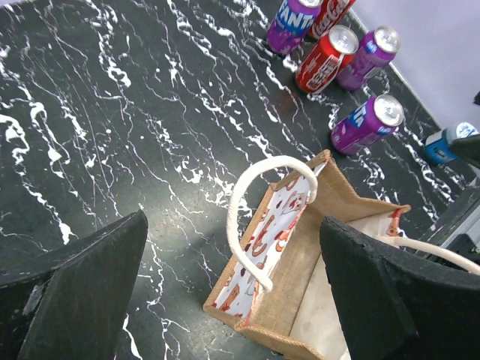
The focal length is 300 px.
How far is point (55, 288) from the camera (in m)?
0.076
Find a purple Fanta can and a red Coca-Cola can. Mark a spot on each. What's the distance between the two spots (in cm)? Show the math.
Purple Fanta can: at (295, 16), depth ≈ 48.3 cm
Red Coca-Cola can: at (332, 52), depth ≈ 46.0 cm
Difference across the image ≈ 8.8 cm
Depth difference = 48.3 − 46.0 = 2.3 cm
Straight-line distance = √(difference across the image² + depth difference²) = √(8.8² + 2.3²) = 9.1 cm
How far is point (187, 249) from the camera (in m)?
0.417
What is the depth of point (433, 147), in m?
0.586
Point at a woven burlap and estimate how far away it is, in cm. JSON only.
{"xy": [292, 277], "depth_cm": 44.5}
